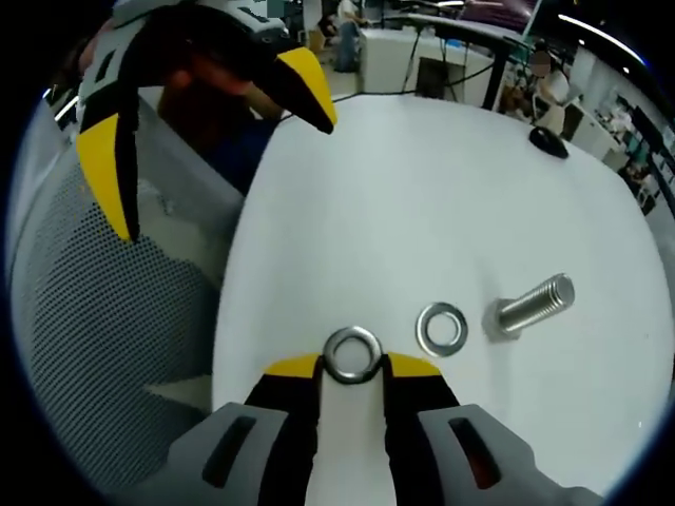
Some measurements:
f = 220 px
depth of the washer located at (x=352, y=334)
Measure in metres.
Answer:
0.131m
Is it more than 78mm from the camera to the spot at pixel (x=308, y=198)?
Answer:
Yes
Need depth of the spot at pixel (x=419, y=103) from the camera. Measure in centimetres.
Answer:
28.6cm
